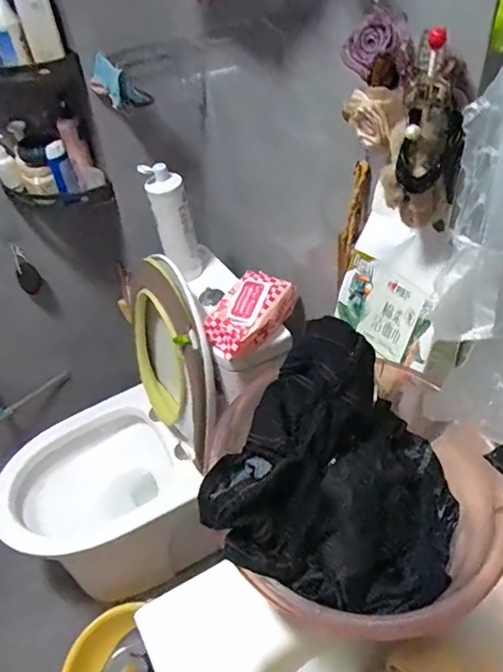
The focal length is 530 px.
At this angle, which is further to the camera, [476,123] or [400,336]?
[400,336]

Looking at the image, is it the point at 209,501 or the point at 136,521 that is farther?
the point at 136,521

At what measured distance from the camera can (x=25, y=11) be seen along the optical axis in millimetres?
970

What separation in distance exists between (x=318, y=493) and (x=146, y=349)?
2.572 ft

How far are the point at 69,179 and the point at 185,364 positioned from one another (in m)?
0.503

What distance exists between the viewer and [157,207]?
106.3 cm

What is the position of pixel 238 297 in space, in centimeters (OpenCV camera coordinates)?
(-2.4, -7.3, 100.0)

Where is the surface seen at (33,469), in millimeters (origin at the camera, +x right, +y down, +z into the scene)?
(-529, 325, 1278)

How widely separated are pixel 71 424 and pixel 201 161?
711 millimetres

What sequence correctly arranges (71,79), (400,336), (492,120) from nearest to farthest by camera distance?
(492,120) → (400,336) → (71,79)

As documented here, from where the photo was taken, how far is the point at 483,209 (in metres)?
0.402

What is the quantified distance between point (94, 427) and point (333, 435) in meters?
0.897

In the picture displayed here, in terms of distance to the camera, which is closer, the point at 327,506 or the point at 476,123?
the point at 476,123

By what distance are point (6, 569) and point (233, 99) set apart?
4.919 feet

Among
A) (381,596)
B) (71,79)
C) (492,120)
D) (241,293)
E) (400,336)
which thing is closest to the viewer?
(492,120)

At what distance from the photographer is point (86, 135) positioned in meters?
1.200

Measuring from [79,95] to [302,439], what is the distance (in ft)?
3.099

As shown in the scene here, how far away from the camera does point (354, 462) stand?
0.604 metres

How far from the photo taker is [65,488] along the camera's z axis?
4.332 ft

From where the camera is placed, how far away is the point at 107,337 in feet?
6.444

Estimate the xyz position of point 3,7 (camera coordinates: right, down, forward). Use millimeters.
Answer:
(-481, -637, 1022)

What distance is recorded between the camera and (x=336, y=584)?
52.6cm

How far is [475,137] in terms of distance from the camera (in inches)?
15.10
